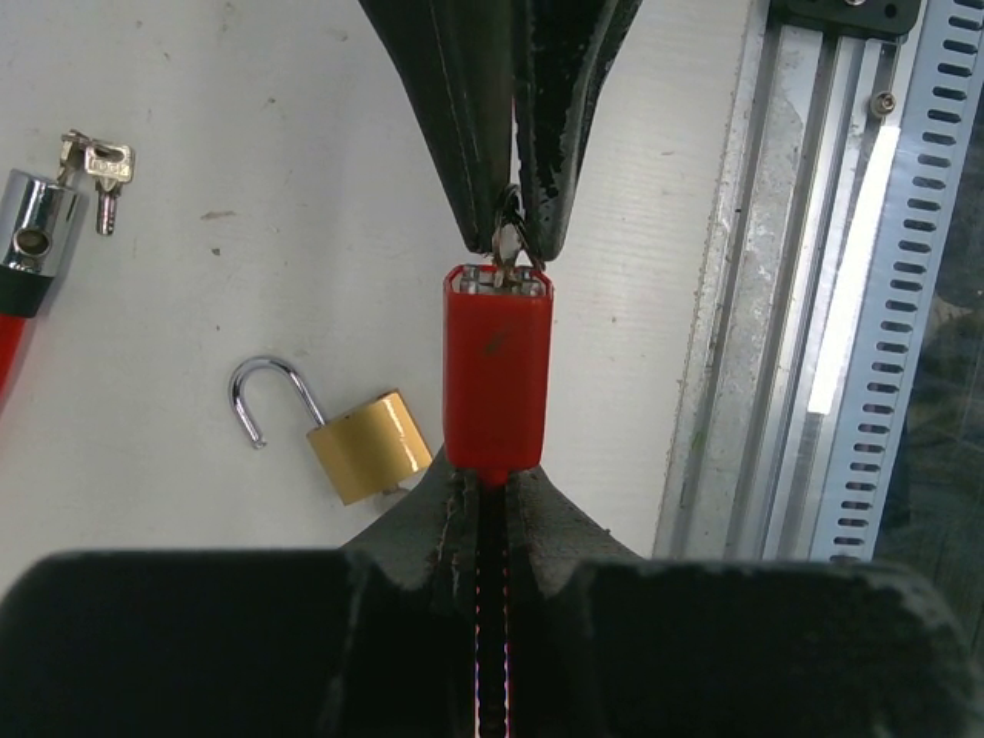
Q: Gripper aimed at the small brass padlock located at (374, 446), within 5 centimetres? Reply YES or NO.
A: NO
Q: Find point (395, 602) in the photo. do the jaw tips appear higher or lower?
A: higher
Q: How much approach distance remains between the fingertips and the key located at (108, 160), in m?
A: 0.158 metres
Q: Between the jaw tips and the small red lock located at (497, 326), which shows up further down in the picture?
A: the jaw tips
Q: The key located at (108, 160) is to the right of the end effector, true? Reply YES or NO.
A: NO
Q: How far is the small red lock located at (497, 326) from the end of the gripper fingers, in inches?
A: 2.2 inches
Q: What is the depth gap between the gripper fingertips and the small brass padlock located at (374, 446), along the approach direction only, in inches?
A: 2.9 inches
